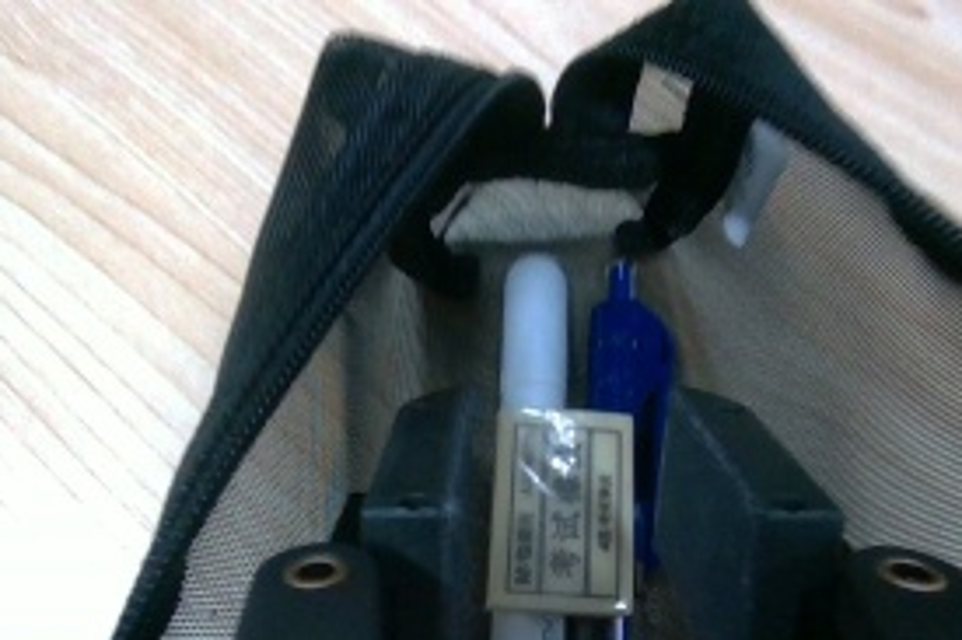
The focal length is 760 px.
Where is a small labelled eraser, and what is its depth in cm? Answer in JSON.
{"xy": [561, 512], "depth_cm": 9.8}
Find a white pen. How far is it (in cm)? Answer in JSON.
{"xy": [533, 368], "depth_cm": 12.4}
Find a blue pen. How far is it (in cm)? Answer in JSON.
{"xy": [627, 375], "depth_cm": 12.7}
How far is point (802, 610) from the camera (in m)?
0.074
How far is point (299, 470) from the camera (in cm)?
14.9
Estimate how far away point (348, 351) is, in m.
0.157
